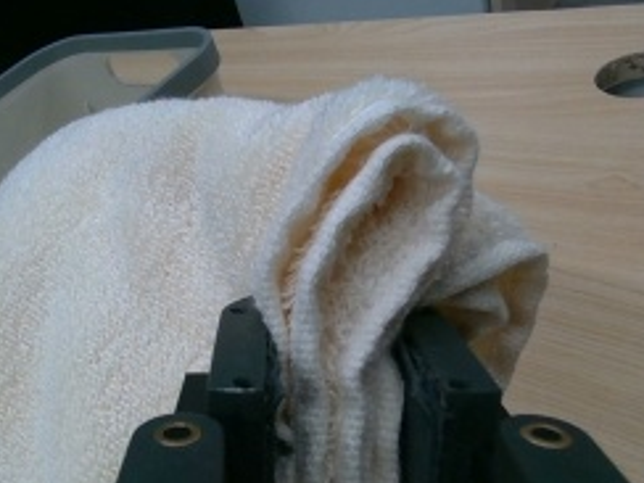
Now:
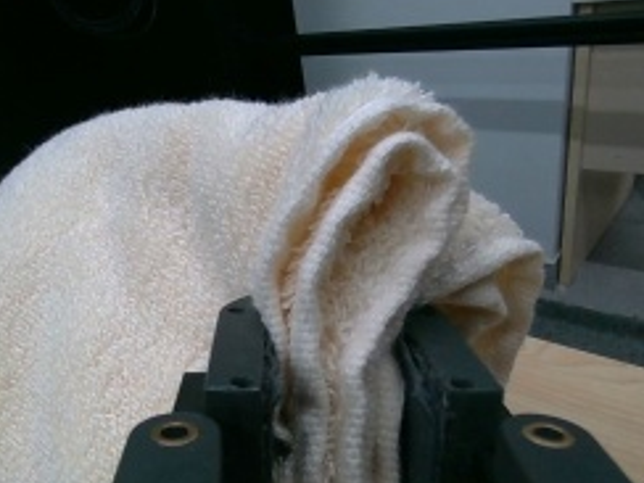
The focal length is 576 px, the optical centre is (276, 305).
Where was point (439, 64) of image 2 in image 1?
out of view
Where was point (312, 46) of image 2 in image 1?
out of view
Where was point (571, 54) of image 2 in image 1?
out of view
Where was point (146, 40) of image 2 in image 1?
out of view
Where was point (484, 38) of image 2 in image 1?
out of view
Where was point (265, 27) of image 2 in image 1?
out of view
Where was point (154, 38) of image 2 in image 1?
out of view
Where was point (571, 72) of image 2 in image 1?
out of view
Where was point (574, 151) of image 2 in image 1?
out of view
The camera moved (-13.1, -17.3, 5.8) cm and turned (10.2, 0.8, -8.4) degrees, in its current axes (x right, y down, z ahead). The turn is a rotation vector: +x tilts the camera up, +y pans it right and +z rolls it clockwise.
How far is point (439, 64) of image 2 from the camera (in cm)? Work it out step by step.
Match in image 1: out of view, so can't triangulate
Depth ~ 131.1 cm
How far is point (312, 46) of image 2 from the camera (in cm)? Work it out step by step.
Match in image 1: out of view, so can't triangulate
Depth ~ 120.1 cm
